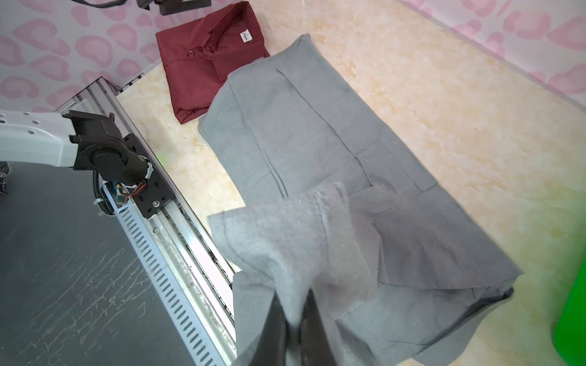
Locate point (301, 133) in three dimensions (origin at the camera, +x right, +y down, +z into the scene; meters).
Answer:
(0.023, -0.102, 0.446)

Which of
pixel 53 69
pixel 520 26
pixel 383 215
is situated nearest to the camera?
pixel 383 215

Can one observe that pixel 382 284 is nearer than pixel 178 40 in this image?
Yes

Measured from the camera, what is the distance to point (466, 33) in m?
0.50

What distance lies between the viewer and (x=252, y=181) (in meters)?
0.43

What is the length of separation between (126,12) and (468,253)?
0.88 metres

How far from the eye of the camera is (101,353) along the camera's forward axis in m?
0.36

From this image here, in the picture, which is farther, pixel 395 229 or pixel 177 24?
pixel 177 24

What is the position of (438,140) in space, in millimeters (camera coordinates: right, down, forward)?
(300, -84, 418)

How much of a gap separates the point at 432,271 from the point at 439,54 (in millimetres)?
452

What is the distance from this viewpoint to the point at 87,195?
0.45 metres

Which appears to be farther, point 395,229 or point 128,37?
point 128,37

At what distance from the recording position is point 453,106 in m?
0.43

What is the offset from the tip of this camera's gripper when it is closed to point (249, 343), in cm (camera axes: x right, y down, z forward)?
(-6.9, 19.8, 24.7)

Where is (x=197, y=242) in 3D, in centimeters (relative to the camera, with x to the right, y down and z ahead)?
(-18.4, 10.8, 40.3)

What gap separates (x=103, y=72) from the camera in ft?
1.81

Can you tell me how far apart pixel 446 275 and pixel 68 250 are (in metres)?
0.72

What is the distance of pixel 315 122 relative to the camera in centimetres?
45.2

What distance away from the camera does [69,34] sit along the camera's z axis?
0.47 meters

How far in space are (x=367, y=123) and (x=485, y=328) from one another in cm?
38.1

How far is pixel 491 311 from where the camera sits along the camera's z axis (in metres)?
0.33

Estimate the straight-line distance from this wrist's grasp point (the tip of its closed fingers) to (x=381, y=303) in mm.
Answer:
325

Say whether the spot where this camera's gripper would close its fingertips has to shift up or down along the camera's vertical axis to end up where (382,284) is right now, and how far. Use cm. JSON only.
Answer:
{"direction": "down", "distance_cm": 11.2}

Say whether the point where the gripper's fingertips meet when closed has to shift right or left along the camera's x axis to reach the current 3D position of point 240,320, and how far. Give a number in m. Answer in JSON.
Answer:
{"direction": "left", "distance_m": 0.085}

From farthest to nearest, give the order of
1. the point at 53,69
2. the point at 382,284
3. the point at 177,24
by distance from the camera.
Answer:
the point at 177,24, the point at 53,69, the point at 382,284

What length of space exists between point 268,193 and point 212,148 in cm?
16.5

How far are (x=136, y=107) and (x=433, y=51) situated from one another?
73.1cm
